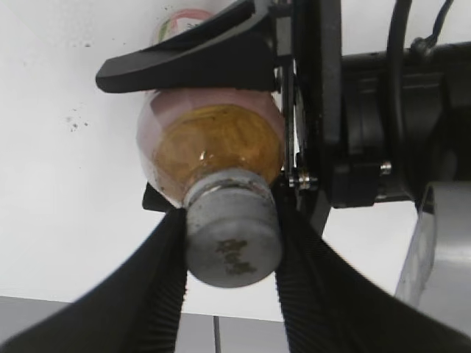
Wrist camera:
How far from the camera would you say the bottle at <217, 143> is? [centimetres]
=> 12.4
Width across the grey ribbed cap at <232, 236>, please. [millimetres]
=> 27
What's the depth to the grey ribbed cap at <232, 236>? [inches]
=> 4.0
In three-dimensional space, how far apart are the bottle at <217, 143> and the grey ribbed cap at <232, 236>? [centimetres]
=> 3.6
